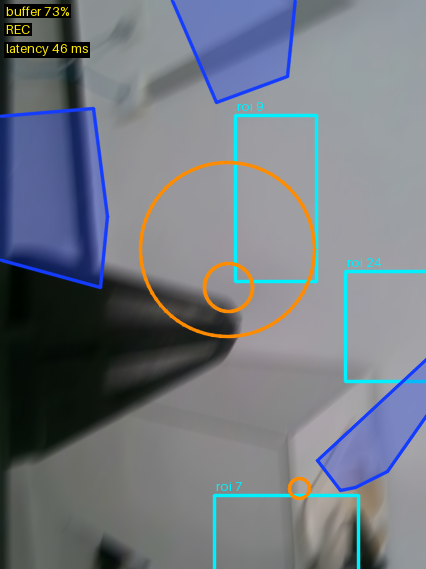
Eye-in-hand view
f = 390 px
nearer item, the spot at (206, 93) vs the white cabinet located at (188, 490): white cabinet located at (188, 490)
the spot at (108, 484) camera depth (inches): 26.6
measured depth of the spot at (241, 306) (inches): 32.5
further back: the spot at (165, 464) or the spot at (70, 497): spot at (70, 497)
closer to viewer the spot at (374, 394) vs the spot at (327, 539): spot at (327, 539)
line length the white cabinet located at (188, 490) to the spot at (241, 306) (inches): 15.3
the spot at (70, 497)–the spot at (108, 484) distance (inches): 6.6
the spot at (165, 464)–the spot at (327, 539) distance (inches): 9.6
